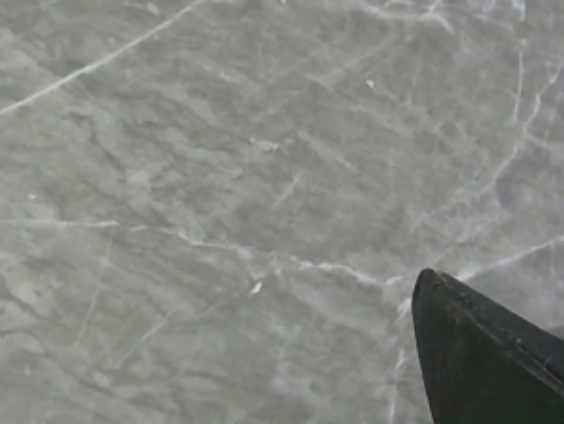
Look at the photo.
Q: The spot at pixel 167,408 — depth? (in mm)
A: 368 mm
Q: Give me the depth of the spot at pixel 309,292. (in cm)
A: 41.1 cm
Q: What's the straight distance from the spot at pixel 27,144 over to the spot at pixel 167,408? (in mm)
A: 156 mm
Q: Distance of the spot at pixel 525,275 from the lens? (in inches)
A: 18.1 in
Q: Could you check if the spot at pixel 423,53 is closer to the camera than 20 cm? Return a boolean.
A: false
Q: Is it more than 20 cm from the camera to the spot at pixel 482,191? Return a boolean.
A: true
